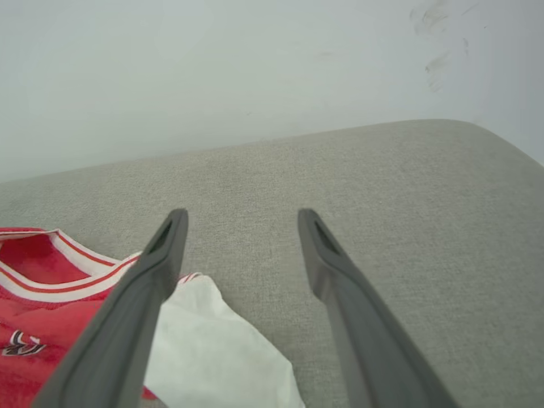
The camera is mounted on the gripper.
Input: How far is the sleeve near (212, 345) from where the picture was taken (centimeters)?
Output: 18.1 cm.
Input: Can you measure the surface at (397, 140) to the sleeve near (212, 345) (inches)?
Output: 13.9 in.
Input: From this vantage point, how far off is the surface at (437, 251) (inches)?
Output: 9.9 in.
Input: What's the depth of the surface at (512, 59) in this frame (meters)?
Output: 0.564 m.
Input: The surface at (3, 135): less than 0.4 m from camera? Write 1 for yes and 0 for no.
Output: 0
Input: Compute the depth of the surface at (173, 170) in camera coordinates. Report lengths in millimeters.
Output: 392 mm.
